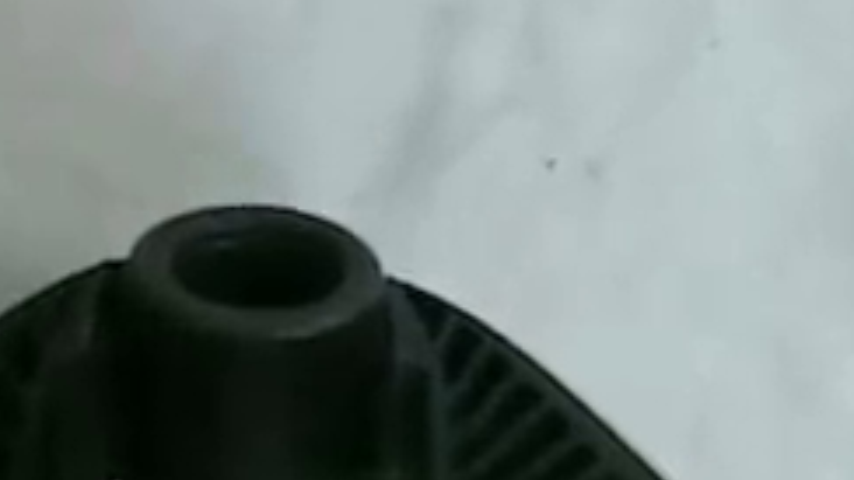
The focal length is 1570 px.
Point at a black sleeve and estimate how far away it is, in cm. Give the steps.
Pixel: (239, 471)
Endpoints: (113, 458), (376, 458)
Span in pixels = 376 - 113 = 263 px
Actual span ~ 2.1 cm
Depth = focal length * actual span / span in pixels = 1570 * 2.1 / 263 = 12.5 cm
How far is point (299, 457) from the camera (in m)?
0.122
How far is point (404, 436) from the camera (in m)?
0.122
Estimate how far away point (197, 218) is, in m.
0.132
